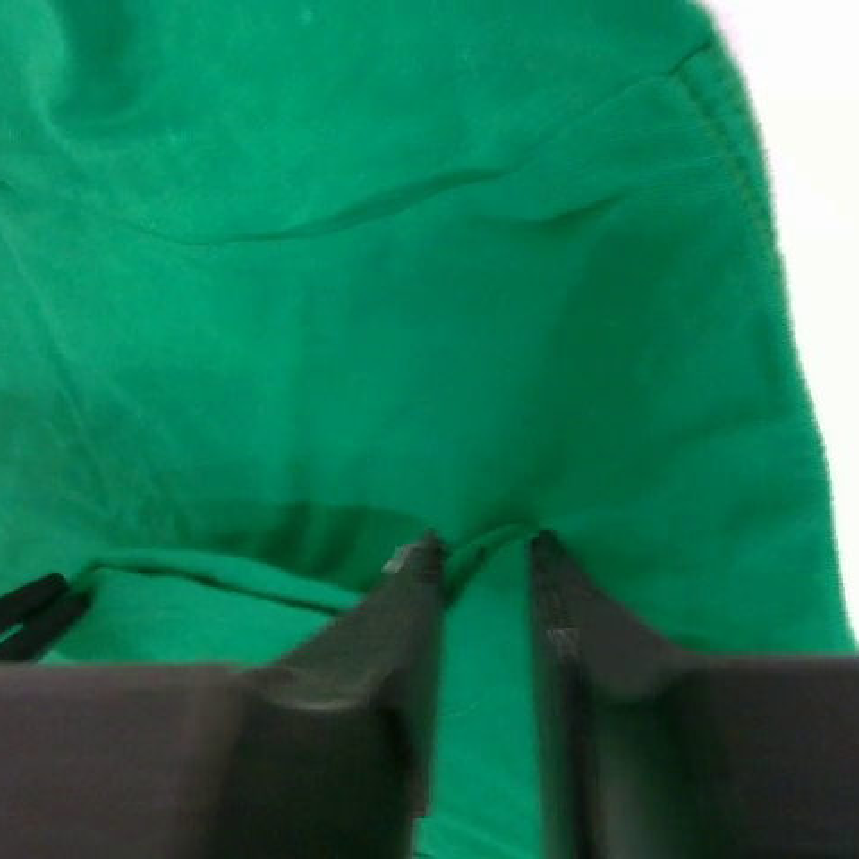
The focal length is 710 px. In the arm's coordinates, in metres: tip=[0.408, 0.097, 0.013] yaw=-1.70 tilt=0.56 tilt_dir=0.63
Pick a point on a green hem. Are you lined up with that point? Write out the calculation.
Green hem: pixel (482, 543)
Spot straight below the gripper: (515, 498)
Error right in the picture ≈ -0.008 m
Error up in the picture ≈ -0.014 m
Picture right, in the arm's axes = (cos(yaw), sin(yaw)) = (cos(-1.70), sin(-1.70)) = (-0.129, -0.992)
Picture up, in the arm's axes = (-sin(yaw), cos(yaw)) = (0.992, -0.129)
Move = error right × picture right + error up × picture up = -0.008 × (-0.129, -0.992) + (-0.014) × (0.992, -0.129) = (-0.013, 0.010) m
Goal = tip + move = (0.408, 0.097) + (-0.013, 0.010) = (0.395, 0.107) m
Length of the move = √((-0.013)² + 0.010²) = 0.016 m
Lined up (within 0.02 m)? 0.016 < 0.02, so yes
